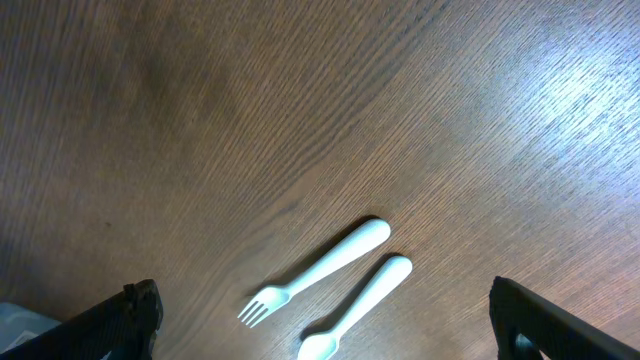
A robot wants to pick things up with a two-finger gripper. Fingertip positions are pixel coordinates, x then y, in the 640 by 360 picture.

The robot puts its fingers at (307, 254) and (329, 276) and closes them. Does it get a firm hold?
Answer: Yes

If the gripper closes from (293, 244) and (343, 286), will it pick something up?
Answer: Yes

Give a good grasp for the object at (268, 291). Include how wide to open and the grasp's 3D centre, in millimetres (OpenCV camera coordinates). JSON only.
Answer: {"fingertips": [[293, 261], [321, 285]], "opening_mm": 35, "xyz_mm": [-8, 80, 275]}

